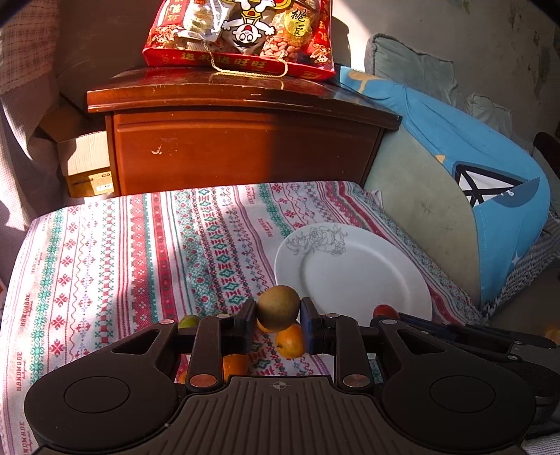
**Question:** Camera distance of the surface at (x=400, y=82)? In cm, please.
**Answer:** That's 54.7 cm.

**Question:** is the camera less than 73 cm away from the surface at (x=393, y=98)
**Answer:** yes

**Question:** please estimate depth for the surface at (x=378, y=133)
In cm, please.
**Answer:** Roughly 42.9 cm from the viewpoint.

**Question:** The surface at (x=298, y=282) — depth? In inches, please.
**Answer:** Its depth is about 11.1 in.

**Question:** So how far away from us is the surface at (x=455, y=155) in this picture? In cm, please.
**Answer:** Close to 31.2 cm.

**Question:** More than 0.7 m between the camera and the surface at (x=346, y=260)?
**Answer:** no

